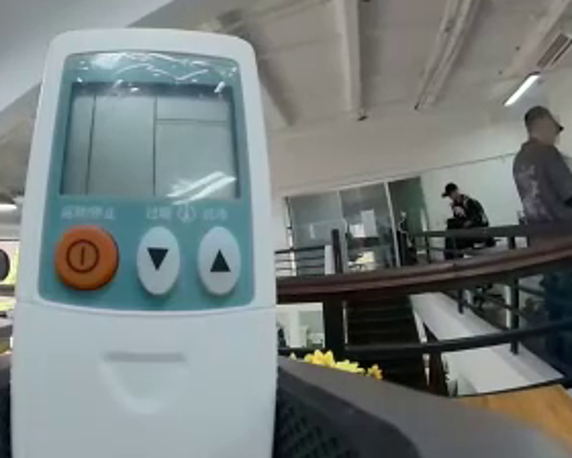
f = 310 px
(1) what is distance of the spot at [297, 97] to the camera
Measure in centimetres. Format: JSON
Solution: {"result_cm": 585.5}
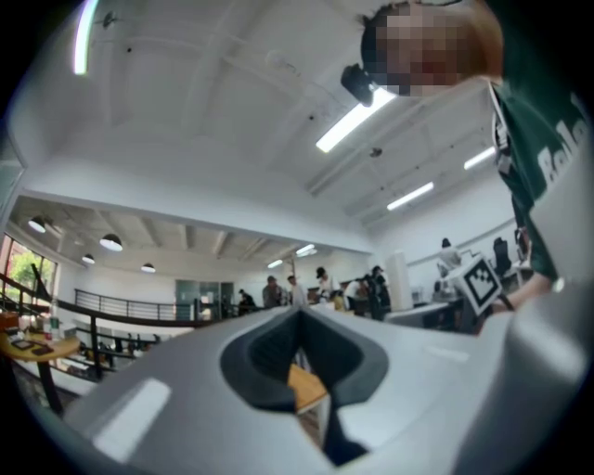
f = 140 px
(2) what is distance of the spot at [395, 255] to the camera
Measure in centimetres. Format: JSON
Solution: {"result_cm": 19.6}
